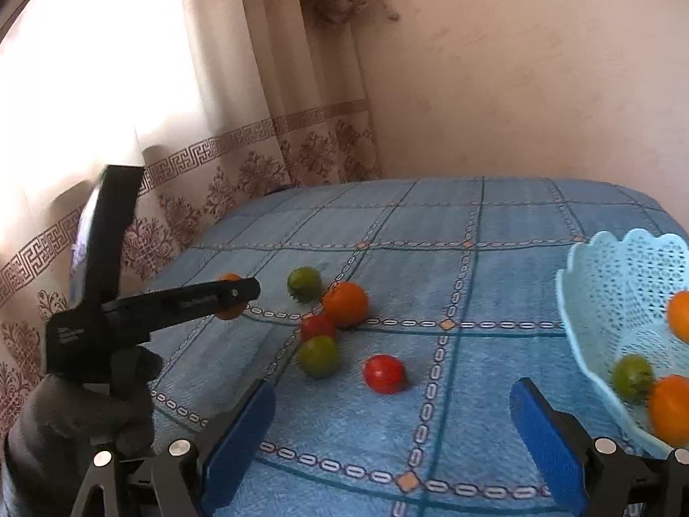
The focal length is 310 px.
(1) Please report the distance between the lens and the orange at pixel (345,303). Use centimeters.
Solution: ~25.0 centimeters
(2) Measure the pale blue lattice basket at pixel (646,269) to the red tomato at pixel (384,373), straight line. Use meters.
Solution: ~0.229 meters
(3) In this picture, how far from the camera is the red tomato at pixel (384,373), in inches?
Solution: ~7.5 inches
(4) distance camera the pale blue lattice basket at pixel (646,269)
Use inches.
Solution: ~7.6 inches
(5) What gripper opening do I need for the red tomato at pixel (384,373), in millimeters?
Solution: ~28 millimeters
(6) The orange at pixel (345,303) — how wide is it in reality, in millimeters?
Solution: ~39 millimeters
